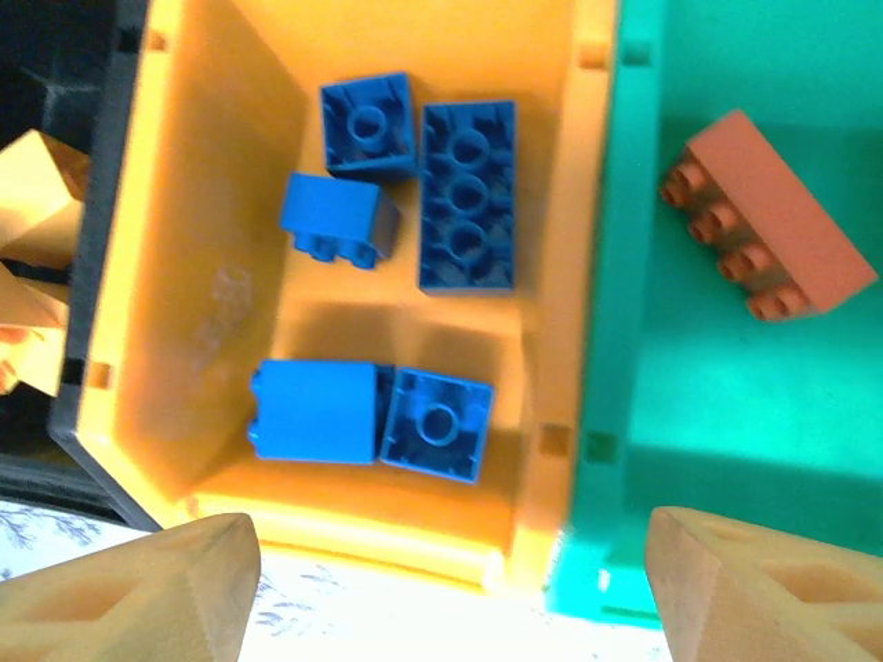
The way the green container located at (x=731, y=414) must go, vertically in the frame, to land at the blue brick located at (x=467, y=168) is up.
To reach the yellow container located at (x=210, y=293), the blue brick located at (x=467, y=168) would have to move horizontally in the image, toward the left.
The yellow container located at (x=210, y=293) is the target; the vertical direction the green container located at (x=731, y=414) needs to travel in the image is up.
